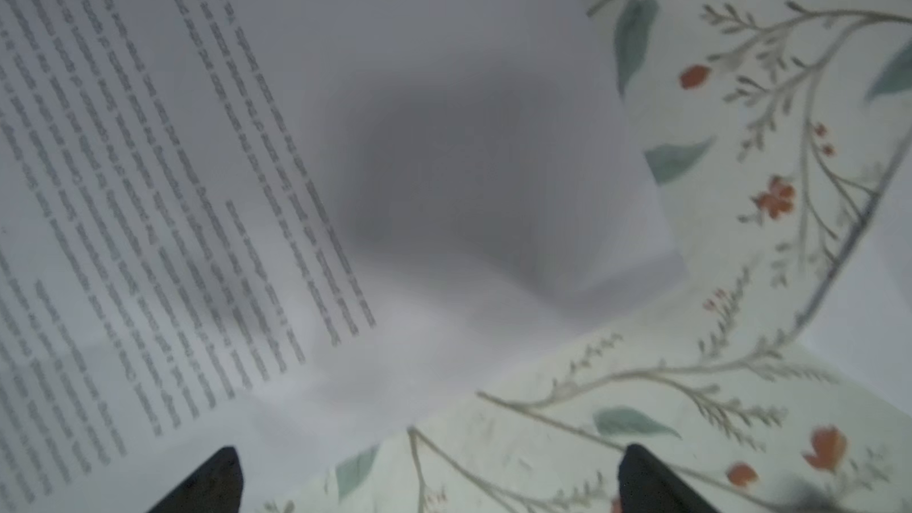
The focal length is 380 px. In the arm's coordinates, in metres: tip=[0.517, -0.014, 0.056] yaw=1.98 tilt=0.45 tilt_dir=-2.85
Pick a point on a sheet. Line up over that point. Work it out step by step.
Sheet: at (267, 183)
Going straight down, the gripper lands at: (419, 407)
Error right in the picture ≈ -0.049 m
Error up in the picture ≈ 0.070 m
Picture right, in the arm's axes = (cos(yaw), sin(yaw)) = (cos(1.98), sin(1.98)) = (-0.398, 0.917)
Picture up, in the arm's axes = (-sin(yaw), cos(yaw)) = (-0.917, -0.398)
Move = error right × picture right + error up × picture up = -0.049 × (-0.398, 0.917) + 0.070 × (-0.917, -0.398) = (-0.045, -0.073) m
Target = tip + move = (0.517, -0.014) + (-0.045, -0.073) = (0.472, -0.087) m
Distance to move = √((-0.045)² + (-0.073)²) = 0.086 m
Lined up to begin with (within 0.02 m)? 0.086 ≥ 0.02, so no
